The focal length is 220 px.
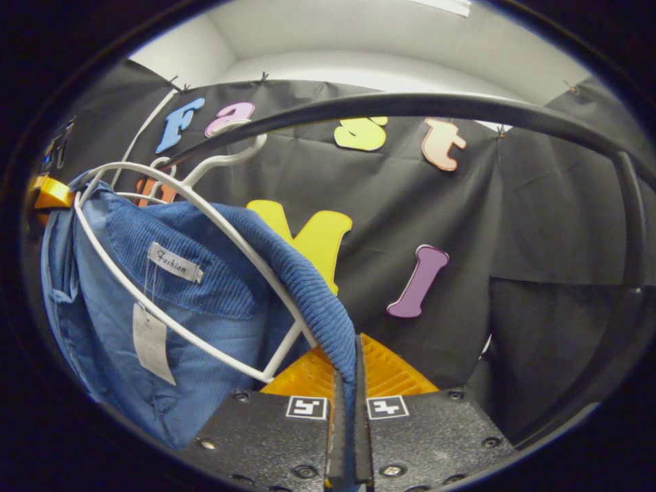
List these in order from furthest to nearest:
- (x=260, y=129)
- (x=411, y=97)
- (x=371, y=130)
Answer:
(x=371, y=130), (x=260, y=129), (x=411, y=97)

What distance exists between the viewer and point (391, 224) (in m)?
0.68

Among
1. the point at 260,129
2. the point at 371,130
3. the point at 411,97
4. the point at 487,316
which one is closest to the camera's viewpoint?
the point at 411,97

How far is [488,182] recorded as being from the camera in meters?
0.66

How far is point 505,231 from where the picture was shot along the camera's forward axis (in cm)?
58.2

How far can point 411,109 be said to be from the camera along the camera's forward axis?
82 millimetres

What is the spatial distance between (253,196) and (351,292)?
48.9 centimetres

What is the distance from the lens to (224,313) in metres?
0.15

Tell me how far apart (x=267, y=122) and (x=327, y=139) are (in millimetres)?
683

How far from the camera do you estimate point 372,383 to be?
0.08 m

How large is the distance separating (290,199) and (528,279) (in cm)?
79.8

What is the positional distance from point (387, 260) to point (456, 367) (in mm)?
572

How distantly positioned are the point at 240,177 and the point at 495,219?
95.3cm

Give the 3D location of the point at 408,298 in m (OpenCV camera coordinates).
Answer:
(0.260, 0.195, 0.658)

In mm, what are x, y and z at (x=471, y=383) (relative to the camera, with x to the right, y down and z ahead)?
(520, 589, 531)

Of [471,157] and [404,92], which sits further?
[471,157]

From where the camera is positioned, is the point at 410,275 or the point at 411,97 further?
the point at 410,275

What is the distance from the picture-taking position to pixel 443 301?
0.65 m

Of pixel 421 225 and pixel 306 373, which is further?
pixel 421 225

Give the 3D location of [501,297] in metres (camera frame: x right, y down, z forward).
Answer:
(0.558, 0.189, 0.528)

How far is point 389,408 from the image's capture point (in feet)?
0.17

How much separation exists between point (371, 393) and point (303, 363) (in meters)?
0.04

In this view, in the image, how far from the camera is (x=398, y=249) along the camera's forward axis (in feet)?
2.19
